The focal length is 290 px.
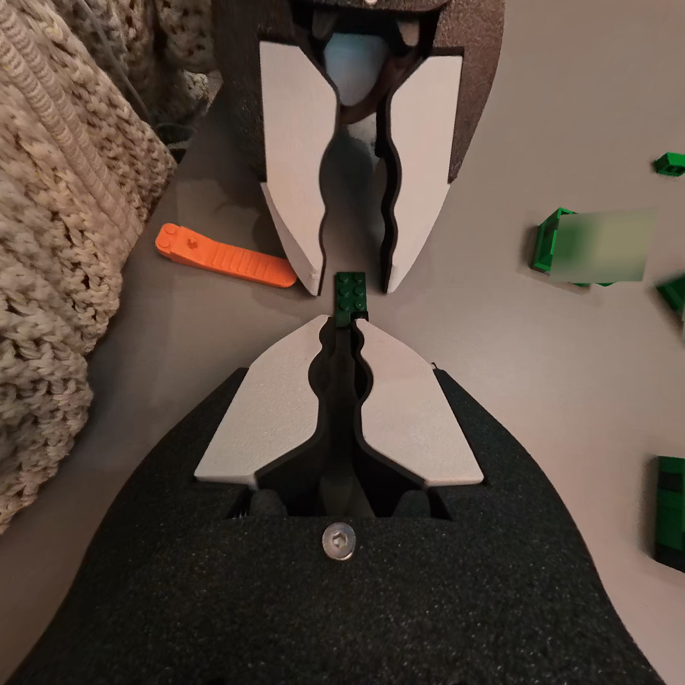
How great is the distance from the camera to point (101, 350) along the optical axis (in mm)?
140

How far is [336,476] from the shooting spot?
5.24 inches

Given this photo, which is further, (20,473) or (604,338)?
(604,338)

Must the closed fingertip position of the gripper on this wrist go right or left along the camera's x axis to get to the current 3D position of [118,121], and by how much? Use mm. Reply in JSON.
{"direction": "left", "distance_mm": 92}

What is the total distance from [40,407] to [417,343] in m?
0.15

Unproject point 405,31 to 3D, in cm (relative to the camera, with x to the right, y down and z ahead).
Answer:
(2.1, -10.5, 9.7)

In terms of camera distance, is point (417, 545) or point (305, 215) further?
point (305, 215)

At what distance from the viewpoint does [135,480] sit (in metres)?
0.06

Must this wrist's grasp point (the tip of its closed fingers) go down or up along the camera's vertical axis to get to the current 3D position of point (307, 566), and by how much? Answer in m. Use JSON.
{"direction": "down", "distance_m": 0.046}

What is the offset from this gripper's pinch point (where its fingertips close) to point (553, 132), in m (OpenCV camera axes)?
(0.145, -0.135, 0.055)

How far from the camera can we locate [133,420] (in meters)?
0.13

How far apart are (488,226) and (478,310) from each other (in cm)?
5.7

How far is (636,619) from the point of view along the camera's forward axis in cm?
12.6

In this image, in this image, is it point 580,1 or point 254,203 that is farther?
point 580,1

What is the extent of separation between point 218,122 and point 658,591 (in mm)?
337

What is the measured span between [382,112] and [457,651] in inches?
5.92

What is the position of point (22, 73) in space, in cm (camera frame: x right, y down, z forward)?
(-8.9, -7.5, 8.0)

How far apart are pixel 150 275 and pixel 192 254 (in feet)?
0.09

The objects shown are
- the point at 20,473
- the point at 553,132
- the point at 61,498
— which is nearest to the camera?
the point at 20,473

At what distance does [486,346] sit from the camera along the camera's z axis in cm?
15.5

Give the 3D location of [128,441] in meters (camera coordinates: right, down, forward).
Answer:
(-0.097, 0.045, 0.131)

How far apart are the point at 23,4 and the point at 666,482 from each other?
0.30 m

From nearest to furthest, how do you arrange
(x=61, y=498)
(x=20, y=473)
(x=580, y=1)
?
(x=20, y=473) → (x=61, y=498) → (x=580, y=1)

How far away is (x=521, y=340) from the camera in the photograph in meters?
0.16

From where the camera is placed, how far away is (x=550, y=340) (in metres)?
0.16

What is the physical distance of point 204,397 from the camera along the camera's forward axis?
138 mm

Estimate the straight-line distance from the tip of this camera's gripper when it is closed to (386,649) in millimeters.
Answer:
117
